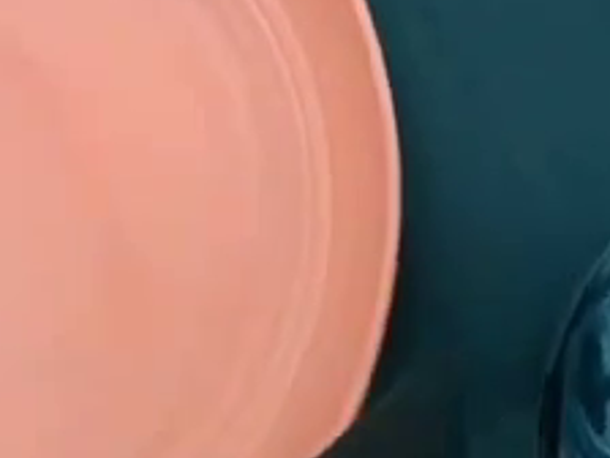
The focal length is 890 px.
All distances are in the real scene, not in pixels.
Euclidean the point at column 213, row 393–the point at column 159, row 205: 5 centimetres.
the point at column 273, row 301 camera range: 22 centimetres.
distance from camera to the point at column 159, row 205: 23 centimetres.
